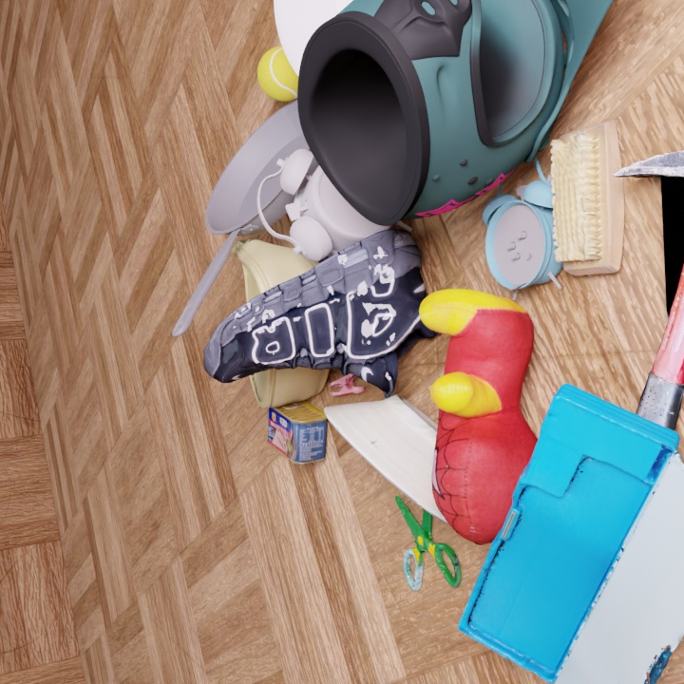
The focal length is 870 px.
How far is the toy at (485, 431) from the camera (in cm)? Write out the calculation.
Endpoints: (473, 290), (491, 541)
True size: about 21.5 cm
Size in the image = sqrt((491 - 473)^2 + (541 - 290)^2) = 252 px
Distance = focal length * true size / size in the image = 870 * 21.5 / 252 = 74.2 cm
